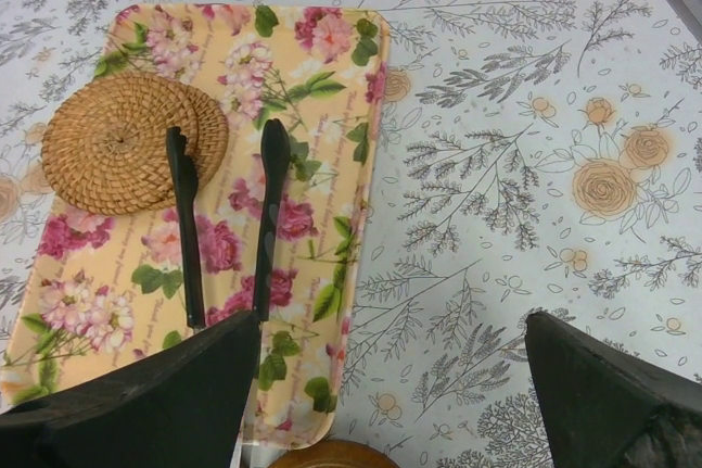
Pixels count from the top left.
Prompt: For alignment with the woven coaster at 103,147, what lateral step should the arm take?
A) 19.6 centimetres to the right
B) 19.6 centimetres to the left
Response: B

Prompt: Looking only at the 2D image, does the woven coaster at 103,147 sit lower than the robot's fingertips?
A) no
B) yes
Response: A

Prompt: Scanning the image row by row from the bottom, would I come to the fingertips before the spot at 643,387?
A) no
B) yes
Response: A

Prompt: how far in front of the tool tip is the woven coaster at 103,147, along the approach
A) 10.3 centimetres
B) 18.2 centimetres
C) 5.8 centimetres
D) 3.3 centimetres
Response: B

